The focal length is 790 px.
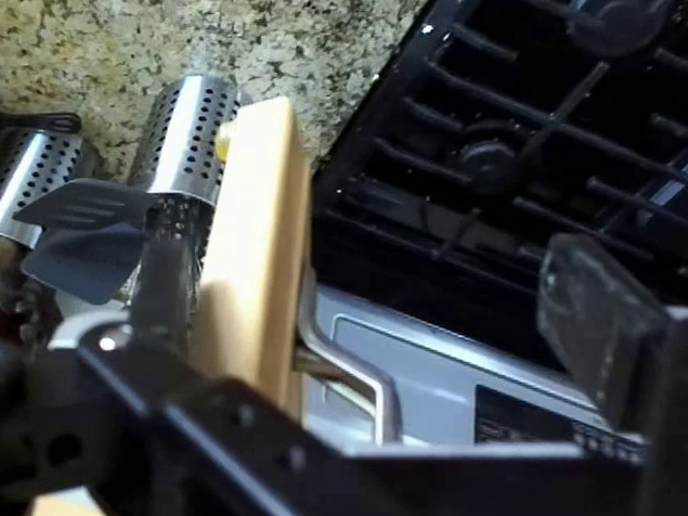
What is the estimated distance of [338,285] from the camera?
0.889 metres

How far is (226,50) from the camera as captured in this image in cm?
77.3

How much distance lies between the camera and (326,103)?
0.821 metres

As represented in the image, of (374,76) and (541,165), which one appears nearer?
(374,76)

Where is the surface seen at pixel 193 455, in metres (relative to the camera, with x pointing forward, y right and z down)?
(0.090, -0.017, 0.022)

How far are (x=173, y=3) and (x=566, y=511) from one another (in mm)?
723

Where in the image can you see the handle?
[365,366]

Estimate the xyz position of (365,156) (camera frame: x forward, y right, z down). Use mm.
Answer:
(854, 22, -108)

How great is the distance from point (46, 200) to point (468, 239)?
0.519m

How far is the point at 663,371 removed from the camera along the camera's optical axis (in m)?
0.125

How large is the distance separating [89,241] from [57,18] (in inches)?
9.81

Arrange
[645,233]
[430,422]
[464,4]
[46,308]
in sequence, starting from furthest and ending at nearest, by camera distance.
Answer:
[645,233]
[430,422]
[464,4]
[46,308]

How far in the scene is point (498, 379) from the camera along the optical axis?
946mm

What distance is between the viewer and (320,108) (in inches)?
32.51

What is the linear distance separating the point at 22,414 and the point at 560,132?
77.8 cm

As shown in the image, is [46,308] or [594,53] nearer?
[46,308]

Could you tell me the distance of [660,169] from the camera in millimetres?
860

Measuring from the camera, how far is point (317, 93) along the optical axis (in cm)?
81.2
